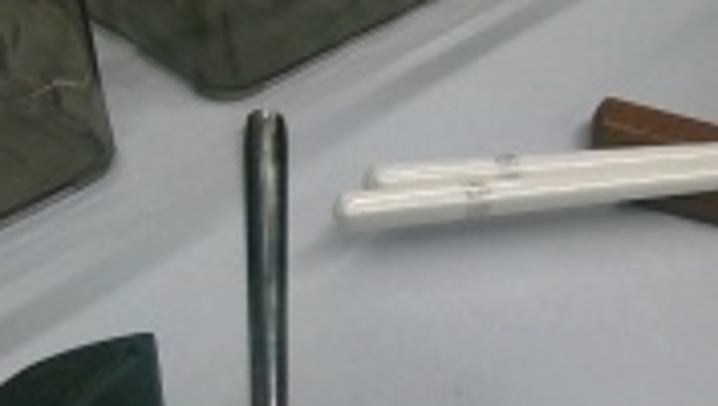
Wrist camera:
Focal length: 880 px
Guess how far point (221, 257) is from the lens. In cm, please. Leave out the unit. 20.3
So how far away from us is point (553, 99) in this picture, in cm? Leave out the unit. 25.4
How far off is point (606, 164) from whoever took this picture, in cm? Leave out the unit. 20.8
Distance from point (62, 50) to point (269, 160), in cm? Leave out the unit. 5.2
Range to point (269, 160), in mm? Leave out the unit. 228
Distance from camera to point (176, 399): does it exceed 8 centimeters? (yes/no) yes
